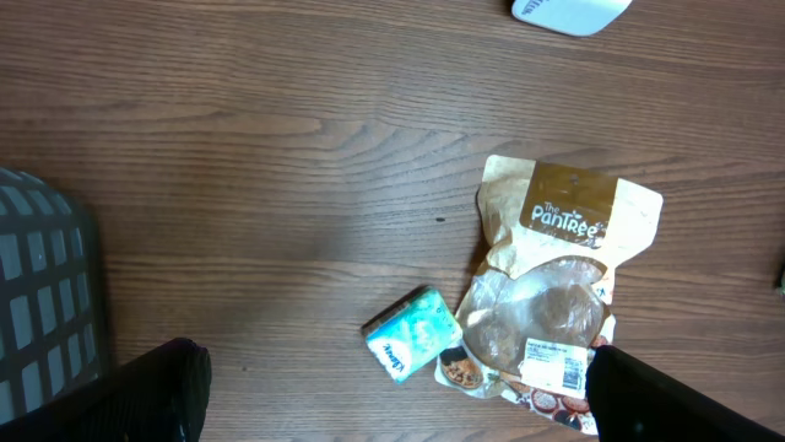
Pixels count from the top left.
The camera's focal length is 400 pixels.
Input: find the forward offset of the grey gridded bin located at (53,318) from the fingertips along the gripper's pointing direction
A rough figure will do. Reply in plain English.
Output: Looking down the gripper's axis, the fingertips are behind the grey gridded bin by 113 mm.
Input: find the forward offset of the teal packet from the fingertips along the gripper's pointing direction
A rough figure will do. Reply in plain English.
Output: Looking down the gripper's axis, the fingertips are behind the teal packet by 196 mm.
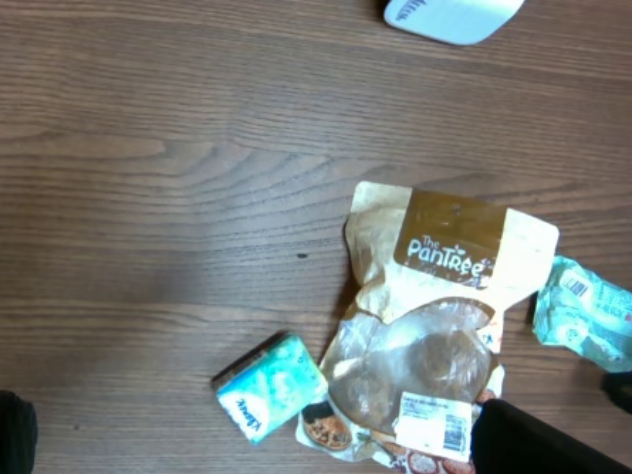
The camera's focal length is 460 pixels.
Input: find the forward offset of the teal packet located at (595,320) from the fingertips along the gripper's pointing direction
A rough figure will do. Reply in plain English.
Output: Looking down the gripper's axis, the fingertips are behind the teal packet located at (595,320) by 265 mm.
